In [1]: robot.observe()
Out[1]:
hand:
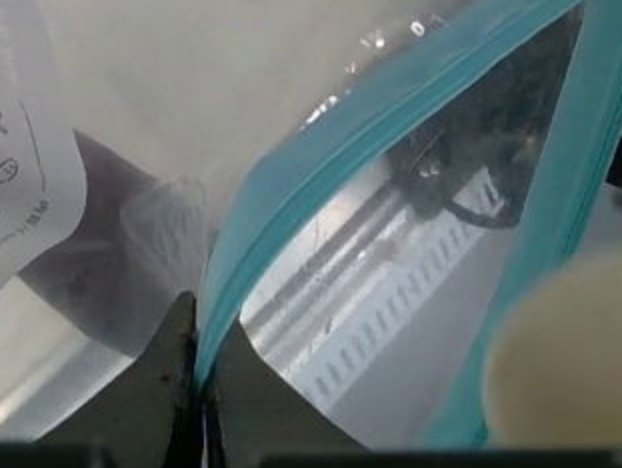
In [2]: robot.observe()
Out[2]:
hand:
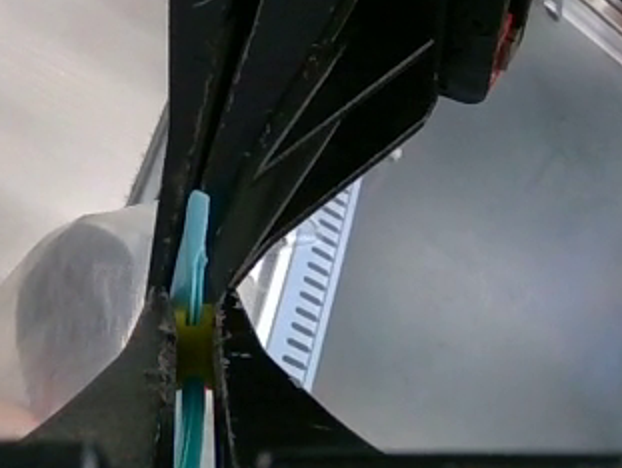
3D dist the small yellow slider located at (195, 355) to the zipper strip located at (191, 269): 0.04 m
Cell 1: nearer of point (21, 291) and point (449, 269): Point (21, 291)
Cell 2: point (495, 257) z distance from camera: 0.64 m
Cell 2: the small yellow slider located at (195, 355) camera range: 0.11 m
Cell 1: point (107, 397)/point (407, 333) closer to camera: Point (107, 397)
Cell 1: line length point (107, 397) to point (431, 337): 0.45 m
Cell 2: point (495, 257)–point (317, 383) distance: 0.21 m
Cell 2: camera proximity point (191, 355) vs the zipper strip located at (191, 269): Point (191, 355)
